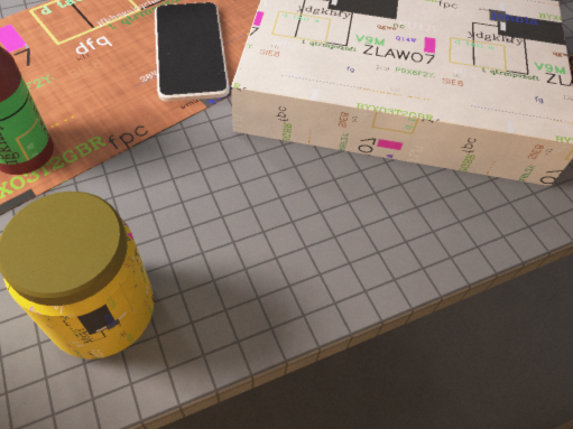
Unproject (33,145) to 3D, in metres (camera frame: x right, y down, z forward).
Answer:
(-0.211, -0.058, 0.436)

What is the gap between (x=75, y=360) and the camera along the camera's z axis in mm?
371

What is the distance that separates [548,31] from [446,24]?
9.6 centimetres

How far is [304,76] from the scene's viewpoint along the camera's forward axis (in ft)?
1.49

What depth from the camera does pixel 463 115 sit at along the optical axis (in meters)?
0.44

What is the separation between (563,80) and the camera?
47.0 centimetres

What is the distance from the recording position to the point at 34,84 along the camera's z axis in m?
0.51

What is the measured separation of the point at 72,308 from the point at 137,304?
0.174ft

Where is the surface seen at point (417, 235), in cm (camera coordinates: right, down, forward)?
(10.9, 1.8, 44.3)

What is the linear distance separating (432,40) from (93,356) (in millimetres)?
391

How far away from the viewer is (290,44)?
1.563 feet

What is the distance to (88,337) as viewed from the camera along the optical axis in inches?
13.12

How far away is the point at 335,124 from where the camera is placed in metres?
0.46

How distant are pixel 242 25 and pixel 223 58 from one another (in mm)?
67

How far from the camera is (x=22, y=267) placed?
294 millimetres

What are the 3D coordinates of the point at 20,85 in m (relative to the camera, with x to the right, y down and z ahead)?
(-0.203, -0.099, 0.400)
